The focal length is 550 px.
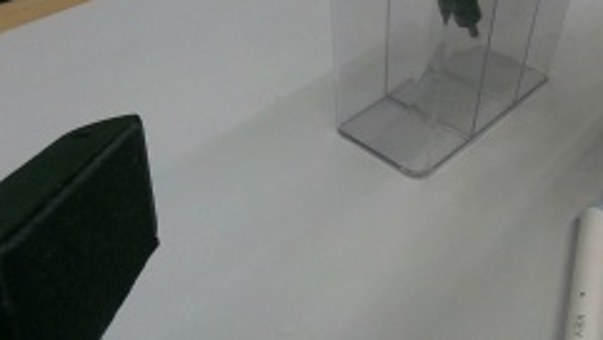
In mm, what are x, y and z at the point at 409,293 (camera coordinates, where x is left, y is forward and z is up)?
(-42, 211, -49)

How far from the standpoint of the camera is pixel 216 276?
0.23 meters

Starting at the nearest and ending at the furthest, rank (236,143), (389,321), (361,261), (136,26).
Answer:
1. (389,321)
2. (361,261)
3. (236,143)
4. (136,26)

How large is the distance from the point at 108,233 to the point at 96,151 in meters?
0.01

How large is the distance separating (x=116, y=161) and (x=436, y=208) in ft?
0.60

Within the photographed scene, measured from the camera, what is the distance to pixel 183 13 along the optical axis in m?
0.41

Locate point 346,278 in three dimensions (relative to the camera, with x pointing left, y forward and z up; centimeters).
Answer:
(-1.8, 21.9, -4.4)

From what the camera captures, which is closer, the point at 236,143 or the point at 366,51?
the point at 366,51

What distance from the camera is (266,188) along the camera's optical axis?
0.860 feet

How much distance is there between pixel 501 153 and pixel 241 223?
0.439 feet

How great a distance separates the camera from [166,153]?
0.29 m

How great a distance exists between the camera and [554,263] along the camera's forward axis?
21.5 cm

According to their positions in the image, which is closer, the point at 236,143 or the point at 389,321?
the point at 389,321

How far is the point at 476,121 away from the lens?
26.8cm

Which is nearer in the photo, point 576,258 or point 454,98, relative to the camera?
point 576,258

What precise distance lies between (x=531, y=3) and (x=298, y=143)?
13.3 cm

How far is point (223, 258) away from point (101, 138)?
152mm

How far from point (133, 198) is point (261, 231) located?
0.509 feet

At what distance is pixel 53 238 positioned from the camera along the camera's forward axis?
2.78 inches

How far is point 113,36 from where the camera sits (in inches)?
15.36

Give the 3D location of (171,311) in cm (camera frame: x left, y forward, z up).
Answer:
(5.0, 21.5, -5.5)

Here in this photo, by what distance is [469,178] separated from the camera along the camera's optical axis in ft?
0.84

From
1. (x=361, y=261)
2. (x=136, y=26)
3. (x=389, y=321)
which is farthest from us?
(x=136, y=26)
